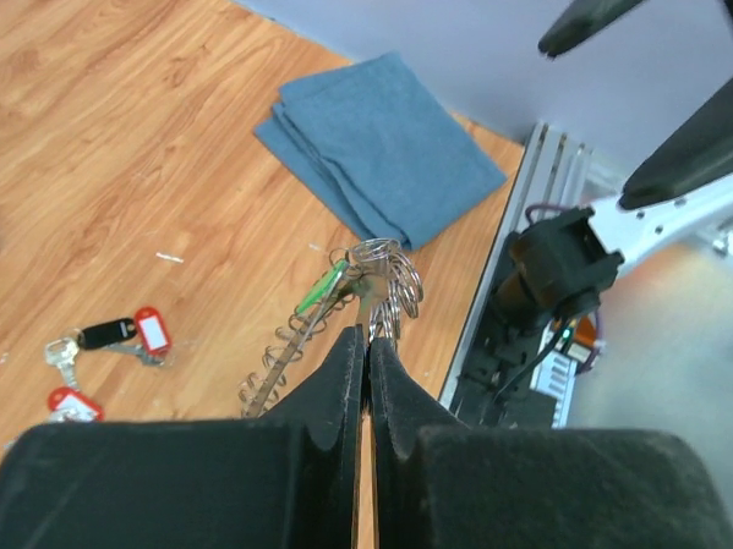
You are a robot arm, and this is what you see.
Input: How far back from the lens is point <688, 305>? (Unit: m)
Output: It's 0.594 metres away.
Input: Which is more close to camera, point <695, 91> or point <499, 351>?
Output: Point <499, 351>, it seems.
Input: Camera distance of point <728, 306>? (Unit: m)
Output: I'd estimate 0.609 metres.
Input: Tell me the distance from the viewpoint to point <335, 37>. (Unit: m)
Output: Roughly 0.706 metres.
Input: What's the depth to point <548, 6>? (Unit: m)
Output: 0.567 metres from the camera.
